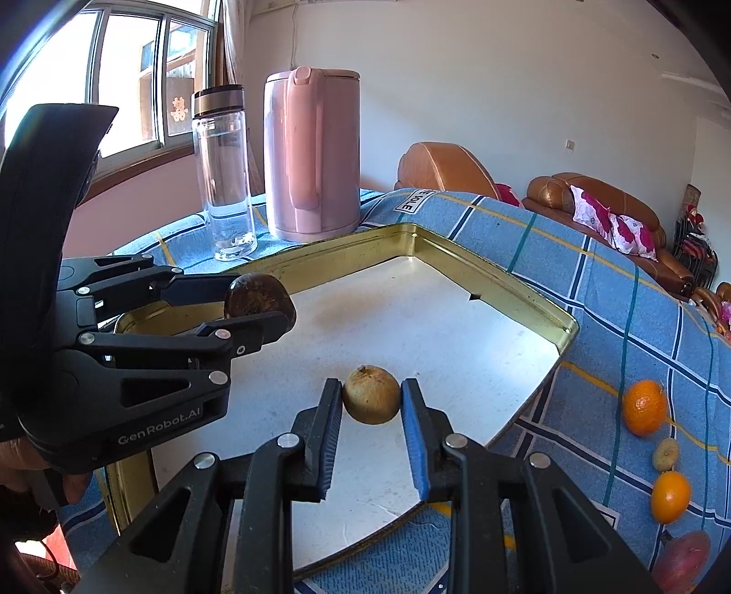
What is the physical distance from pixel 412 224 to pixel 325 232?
0.424ft

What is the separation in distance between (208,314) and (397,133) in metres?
2.324

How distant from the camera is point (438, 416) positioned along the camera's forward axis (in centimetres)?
9.4

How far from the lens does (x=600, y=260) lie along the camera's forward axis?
24.2cm

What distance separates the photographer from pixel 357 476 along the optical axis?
5.00 inches

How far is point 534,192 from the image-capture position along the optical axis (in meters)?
1.969

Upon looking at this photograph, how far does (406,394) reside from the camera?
0.348ft

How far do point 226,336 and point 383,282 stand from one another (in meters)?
0.171

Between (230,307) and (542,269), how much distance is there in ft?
0.980

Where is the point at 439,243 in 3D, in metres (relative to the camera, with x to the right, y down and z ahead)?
(0.068, -0.068, 0.257)

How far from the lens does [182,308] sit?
183 millimetres

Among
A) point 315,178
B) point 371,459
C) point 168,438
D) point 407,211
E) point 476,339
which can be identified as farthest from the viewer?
point 407,211

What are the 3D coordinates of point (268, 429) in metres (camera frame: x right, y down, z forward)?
(-0.058, 0.066, 0.145)

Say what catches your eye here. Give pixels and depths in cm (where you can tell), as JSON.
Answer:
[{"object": "small tan fruit", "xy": [371, 395], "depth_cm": 10.8}, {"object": "reddish fruit", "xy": [680, 559]}]

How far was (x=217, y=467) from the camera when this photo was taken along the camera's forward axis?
2.40 inches

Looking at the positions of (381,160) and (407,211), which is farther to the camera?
(381,160)

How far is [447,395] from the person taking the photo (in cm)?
16.6
